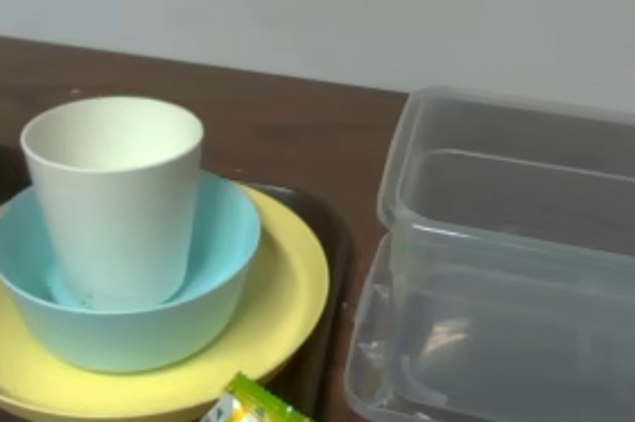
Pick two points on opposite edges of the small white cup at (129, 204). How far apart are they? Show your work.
Actual size ~ 6.3 cm
Opposite edges: (41, 204), (195, 204)
Size in pixels = 195 - 41 = 154 px
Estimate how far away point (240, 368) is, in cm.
31.8
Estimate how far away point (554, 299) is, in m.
0.263
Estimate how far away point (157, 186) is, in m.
0.301
